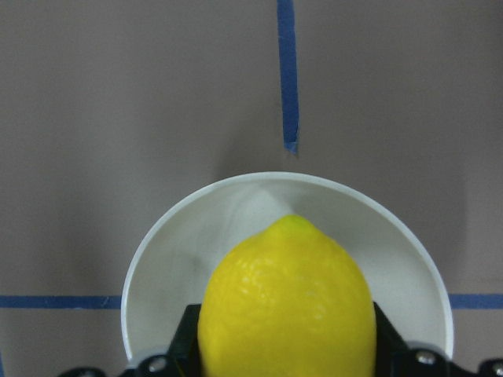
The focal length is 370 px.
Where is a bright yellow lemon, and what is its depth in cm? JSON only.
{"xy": [287, 306], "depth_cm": 12.2}
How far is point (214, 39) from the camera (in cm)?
22.2
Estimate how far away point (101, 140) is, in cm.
24.4
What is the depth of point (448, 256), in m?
0.22
